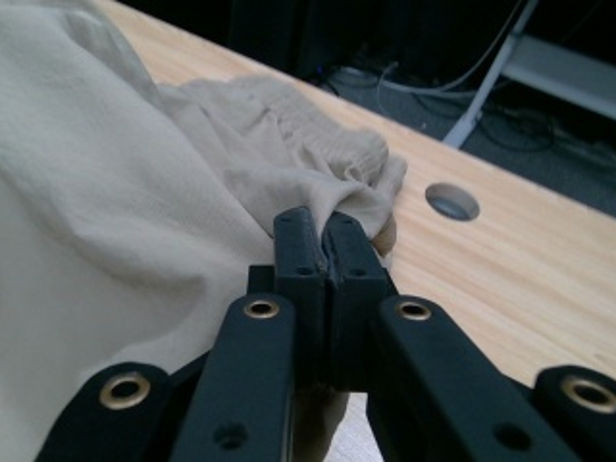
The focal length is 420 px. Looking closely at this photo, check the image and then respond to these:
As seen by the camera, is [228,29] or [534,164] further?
[534,164]

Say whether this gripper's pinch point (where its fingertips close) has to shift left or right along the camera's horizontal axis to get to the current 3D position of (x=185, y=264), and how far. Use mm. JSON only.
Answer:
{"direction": "left", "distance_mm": 34}

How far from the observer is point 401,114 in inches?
70.39

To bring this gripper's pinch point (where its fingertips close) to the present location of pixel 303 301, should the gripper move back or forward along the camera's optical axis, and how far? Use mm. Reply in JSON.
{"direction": "back", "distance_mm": 33}

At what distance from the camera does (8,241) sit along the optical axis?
0.127m

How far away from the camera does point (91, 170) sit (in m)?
0.129

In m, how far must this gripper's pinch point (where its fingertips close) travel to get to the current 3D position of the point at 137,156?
0.065

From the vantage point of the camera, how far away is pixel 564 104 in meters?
1.916

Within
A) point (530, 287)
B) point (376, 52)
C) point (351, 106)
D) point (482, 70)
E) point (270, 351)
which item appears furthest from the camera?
point (376, 52)

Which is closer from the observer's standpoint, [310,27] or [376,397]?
[376,397]

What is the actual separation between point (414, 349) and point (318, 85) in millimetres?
1869

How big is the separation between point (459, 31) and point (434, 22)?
114mm

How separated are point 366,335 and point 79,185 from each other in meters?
0.099

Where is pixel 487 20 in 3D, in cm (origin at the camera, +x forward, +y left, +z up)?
(174.3, -72.7, 85.6)

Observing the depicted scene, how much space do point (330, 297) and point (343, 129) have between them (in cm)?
29.1

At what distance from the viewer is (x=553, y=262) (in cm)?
35.2

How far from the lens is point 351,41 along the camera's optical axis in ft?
6.208

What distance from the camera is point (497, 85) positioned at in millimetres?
1875

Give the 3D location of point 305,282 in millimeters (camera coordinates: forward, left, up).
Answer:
(79, 1, -10)

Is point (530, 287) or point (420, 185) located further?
point (420, 185)

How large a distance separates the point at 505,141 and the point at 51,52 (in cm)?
187.5

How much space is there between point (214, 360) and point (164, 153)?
88mm

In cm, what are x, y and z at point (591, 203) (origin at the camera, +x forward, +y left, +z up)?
(157.0, -101.7, 10.0)

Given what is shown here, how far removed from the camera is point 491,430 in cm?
4.9

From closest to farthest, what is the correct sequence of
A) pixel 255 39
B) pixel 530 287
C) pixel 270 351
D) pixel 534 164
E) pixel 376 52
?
1. pixel 270 351
2. pixel 530 287
3. pixel 255 39
4. pixel 534 164
5. pixel 376 52

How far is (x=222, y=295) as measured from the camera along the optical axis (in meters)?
0.113

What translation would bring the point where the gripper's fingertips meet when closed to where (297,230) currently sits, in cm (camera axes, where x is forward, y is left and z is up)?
(-1.5, 0.3, 0.7)
